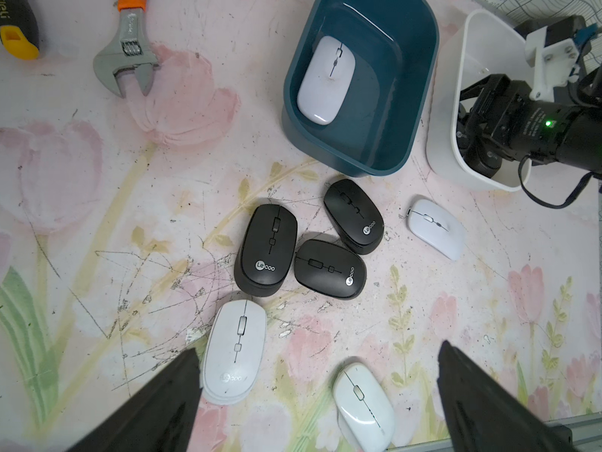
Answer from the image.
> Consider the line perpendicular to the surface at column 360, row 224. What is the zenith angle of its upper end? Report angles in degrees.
10 deg
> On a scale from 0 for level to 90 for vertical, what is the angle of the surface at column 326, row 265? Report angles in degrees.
14 deg
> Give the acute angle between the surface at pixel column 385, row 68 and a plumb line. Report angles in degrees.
88 deg
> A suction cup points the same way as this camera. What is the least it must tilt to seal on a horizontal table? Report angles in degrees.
17 deg
